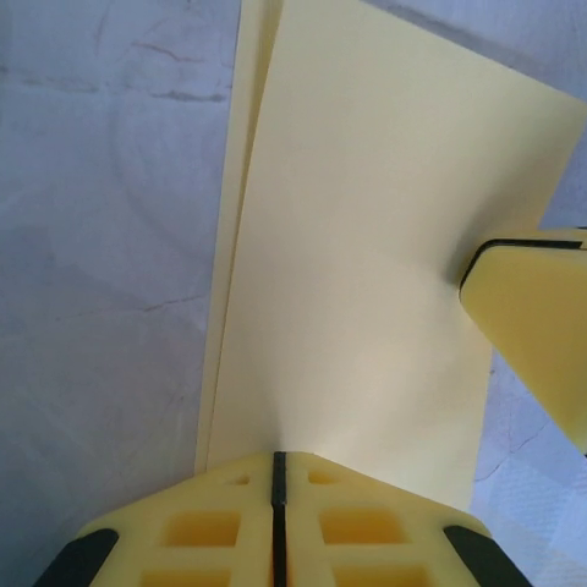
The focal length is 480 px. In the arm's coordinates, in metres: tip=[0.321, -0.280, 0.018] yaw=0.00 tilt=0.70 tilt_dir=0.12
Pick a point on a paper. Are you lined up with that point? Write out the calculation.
Paper: pixel (404, 147)
Going straight down, the gripper lands at: (273, 473)
Error right in the picture ~ 0.030 m
Error up in the picture ~ 0.060 m
Picture right, in the arm's axes = (cos(yaw), sin(yaw)) = (cos(0.00), sin(0.00)) = (1.000, 0.000)
Picture up, in the arm's axes = (-sin(yaw), cos(yaw)) = (0.000, 1.000)
Move = error right * picture right + error up * picture up = 0.030 * (1.000, 0.000) + 0.060 * (0.000, 1.000) = (0.030, 0.060) m
Goal = tip + move = (0.321, -0.280) + (0.030, 0.060) = (0.351, -0.220) m
Distance to move = sqrt(0.030**2 + 0.060**2) = 0.067 m
Lined up (within 0.02 m)? 0.067 >= 0.02, so no
